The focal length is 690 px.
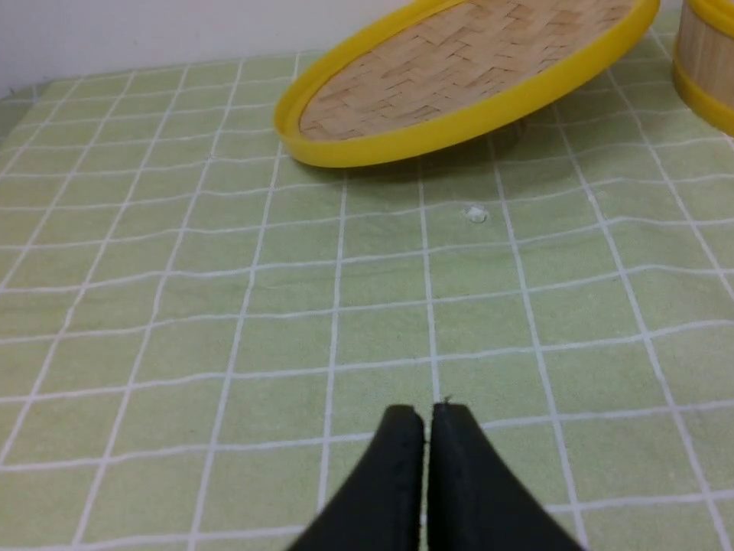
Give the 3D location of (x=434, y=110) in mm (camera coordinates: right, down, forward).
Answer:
(42, -102, 427)

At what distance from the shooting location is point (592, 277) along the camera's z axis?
1.125ft

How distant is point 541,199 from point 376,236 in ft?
0.33

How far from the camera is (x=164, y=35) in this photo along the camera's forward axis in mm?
588

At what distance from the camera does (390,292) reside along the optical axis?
1.162ft

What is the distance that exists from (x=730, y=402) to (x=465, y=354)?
11.3cm

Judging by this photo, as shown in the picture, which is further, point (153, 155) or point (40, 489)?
point (153, 155)

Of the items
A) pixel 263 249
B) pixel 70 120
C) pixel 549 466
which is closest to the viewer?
pixel 549 466

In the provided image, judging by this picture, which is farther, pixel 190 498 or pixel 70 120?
pixel 70 120

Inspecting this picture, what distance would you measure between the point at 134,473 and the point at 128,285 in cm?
12.6

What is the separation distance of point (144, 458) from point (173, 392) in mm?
35

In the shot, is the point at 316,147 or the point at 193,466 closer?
the point at 193,466

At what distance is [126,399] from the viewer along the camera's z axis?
12.53 inches

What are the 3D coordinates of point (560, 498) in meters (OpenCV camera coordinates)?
(0.072, 0.084, 0.255)

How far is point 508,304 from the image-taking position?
33.7cm

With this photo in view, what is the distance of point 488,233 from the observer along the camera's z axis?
381mm

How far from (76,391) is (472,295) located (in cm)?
19.1

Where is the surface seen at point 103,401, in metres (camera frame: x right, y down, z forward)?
(-0.118, 0.057, 0.319)

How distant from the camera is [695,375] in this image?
28.9 cm

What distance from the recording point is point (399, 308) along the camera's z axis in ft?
1.13

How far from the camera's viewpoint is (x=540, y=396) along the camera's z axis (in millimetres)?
292

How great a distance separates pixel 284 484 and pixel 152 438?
6.4cm

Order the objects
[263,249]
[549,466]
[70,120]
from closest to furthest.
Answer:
[549,466] → [263,249] → [70,120]
